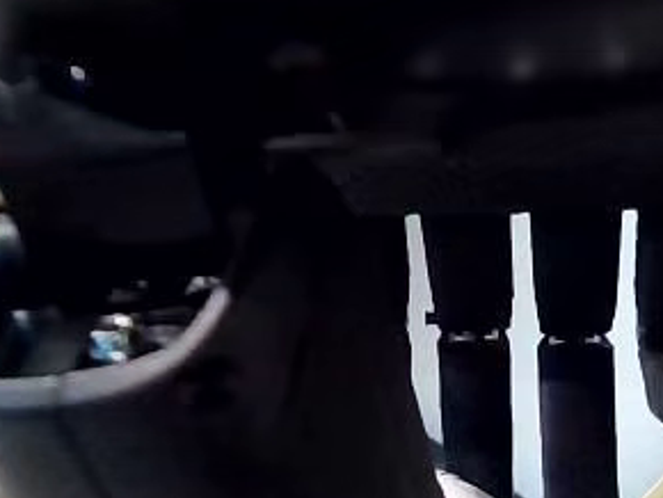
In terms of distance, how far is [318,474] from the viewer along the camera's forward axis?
0.073 meters

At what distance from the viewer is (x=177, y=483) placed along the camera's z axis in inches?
2.74

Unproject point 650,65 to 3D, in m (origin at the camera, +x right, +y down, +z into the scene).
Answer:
(0.025, -0.015, 0.054)

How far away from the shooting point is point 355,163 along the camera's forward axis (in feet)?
0.217

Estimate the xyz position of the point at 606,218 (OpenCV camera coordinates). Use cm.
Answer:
(4.1, -0.5, 10.0)

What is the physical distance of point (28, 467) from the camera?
69 millimetres

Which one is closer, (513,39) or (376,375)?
(513,39)

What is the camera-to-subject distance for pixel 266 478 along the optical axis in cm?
7.1

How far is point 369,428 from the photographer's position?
0.075 meters

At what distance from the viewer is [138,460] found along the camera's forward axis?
6.7 cm

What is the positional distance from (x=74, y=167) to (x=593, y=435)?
0.282 ft

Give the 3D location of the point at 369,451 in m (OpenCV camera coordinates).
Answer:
(0.004, 0.022, 0.076)

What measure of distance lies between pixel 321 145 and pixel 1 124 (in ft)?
0.078

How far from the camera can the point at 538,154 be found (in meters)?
0.062

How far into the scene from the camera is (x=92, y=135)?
0.200 ft

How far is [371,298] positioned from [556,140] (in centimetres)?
2.5

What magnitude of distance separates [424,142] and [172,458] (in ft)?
0.122

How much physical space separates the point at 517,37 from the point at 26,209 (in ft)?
0.137

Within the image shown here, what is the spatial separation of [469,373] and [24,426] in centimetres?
8.5
